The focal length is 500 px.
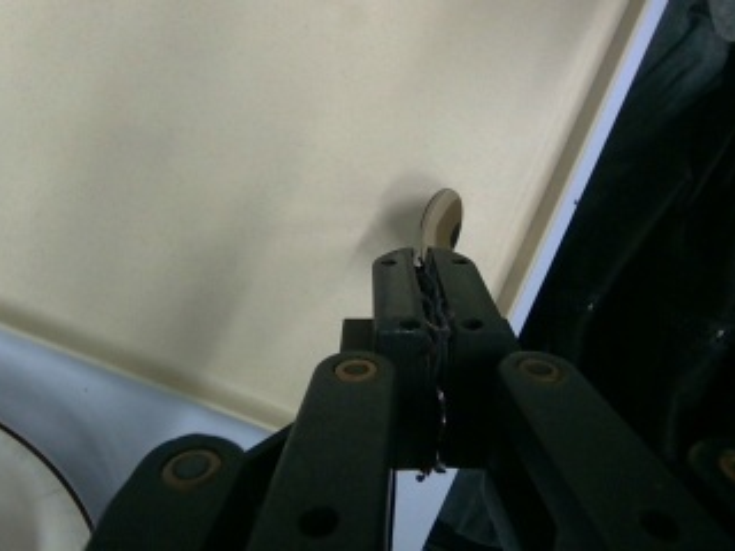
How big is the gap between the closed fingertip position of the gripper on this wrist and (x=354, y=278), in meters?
0.12

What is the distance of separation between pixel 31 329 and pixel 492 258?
0.21 metres

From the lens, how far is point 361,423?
0.207ft

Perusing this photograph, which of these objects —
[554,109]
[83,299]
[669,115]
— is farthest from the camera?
[669,115]

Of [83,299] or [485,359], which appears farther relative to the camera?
[83,299]

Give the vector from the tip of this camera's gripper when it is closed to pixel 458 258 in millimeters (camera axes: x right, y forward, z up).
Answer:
(12, 11, 12)

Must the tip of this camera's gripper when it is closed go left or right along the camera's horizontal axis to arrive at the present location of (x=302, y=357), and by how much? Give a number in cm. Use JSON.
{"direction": "left", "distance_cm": 4.1}

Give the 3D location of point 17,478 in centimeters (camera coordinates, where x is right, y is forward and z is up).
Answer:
(-13.7, 19.5, -8.0)

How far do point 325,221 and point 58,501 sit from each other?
0.518 ft

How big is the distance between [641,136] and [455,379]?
28.5 centimetres

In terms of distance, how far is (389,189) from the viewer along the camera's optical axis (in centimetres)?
23.6

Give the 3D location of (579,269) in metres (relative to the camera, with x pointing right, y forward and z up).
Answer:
(0.118, 0.276, 0.003)

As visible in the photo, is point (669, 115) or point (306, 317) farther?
point (669, 115)

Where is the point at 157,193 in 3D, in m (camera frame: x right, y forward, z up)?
(-0.091, 0.217, 0.035)

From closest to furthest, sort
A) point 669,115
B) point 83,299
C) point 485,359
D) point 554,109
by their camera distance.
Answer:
point 485,359 → point 83,299 → point 554,109 → point 669,115

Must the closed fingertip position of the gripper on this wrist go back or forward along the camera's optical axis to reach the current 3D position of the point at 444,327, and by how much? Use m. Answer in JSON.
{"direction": "back", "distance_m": 0.025}

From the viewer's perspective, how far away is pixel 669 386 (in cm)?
24.9

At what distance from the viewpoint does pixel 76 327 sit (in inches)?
8.39

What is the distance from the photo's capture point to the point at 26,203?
0.21 meters

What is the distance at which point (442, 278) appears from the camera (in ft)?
0.35

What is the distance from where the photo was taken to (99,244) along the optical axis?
0.21 meters

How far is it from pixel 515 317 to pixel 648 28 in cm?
16.4

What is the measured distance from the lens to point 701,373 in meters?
0.24

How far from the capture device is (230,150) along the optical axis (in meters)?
0.22

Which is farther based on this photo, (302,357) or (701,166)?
(701,166)

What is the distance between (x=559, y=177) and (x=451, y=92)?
0.07 metres

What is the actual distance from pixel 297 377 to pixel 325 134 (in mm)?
113
